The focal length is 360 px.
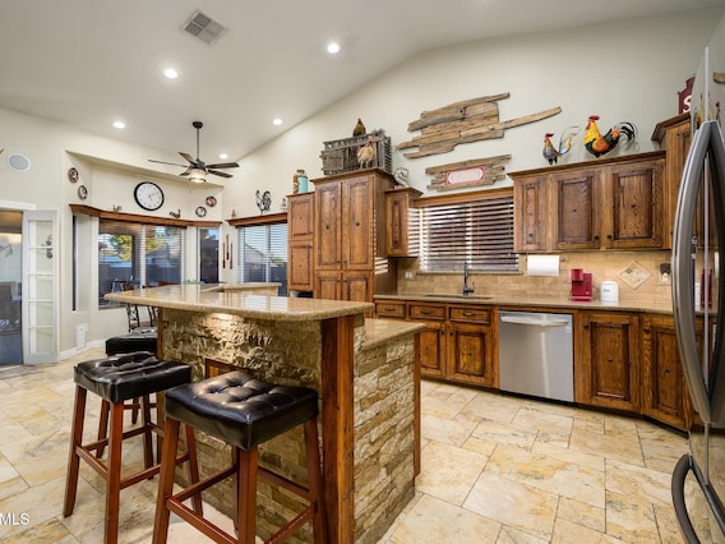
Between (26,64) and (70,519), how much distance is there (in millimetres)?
4544

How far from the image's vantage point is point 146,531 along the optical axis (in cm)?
168

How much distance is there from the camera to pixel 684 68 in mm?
3370

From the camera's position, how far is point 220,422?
120 cm

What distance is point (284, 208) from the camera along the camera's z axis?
19.7 ft

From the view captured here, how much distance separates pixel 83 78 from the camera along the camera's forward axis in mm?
4032

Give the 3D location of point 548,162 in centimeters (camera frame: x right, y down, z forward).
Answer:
(196, -116, 389)

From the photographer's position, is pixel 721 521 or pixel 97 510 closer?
pixel 721 521

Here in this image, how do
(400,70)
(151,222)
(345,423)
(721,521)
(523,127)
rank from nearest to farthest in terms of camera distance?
(721,521) → (345,423) → (523,127) → (400,70) → (151,222)

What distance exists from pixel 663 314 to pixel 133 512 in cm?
376

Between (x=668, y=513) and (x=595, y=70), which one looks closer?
(x=668, y=513)

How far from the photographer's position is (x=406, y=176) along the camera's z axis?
15.5 feet

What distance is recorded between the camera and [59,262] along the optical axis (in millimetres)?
4764

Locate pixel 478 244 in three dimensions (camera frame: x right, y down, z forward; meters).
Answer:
(1.37, -0.33, 4.35)

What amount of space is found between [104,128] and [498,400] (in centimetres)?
634

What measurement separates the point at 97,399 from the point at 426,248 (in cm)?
401

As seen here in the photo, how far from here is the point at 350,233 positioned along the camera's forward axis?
4.58 metres

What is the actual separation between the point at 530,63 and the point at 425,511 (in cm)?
439

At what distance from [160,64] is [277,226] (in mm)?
2914

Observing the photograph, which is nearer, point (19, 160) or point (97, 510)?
point (97, 510)

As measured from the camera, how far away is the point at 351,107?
5.26 m

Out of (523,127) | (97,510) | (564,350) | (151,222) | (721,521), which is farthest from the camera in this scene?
(151,222)

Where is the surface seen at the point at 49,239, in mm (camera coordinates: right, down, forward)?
(-4310, -447, 4693)
